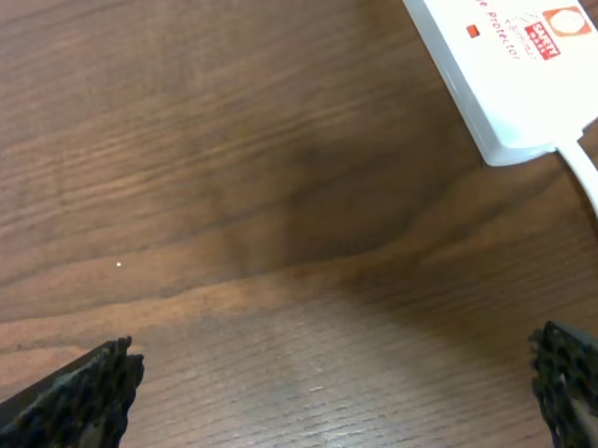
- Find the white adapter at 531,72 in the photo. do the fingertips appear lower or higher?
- Lower
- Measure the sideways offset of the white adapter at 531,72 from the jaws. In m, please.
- 0.088 m to the right
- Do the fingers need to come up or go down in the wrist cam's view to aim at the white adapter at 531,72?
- Up
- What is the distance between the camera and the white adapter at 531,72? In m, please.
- 0.170 m
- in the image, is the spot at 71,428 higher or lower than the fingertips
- Lower
